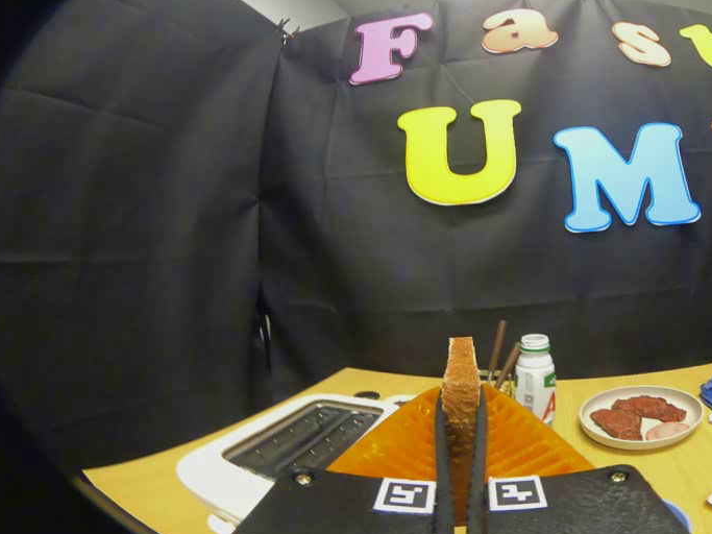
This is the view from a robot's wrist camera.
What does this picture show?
A gripper holds a slice of bread upright over a table with a plate of meat slices and a white bottle, in front of a black cloth hung with colorful letters.
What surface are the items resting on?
A light wooden table
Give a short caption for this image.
A robot gripper holding bread at a table with food.
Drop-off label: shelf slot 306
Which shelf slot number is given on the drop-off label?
306
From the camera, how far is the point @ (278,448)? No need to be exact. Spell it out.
two hundred forty-eight millimetres
